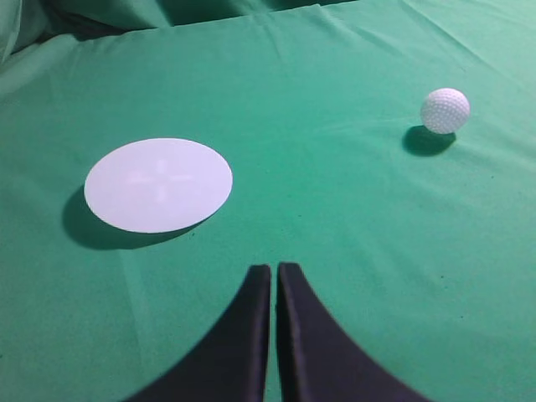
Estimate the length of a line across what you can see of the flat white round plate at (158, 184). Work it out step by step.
Real size ≈ 11.9 cm
Edges: (85, 185), (232, 185)
Apparent size = 232 − 85 = 147 px
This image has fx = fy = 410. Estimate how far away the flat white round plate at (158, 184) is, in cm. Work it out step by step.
Depth = focal length × real size ÷ apparent size = 410 × 11.9 ÷ 147 = 33.2 cm
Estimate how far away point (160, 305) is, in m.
0.26
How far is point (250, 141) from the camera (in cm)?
39.1
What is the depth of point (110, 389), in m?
0.22
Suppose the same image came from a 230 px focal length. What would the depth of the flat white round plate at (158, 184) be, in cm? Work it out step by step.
Depth = focal length × real size ÷ apparent size = 230 × 11.9 ÷ 147 = 18.6 cm
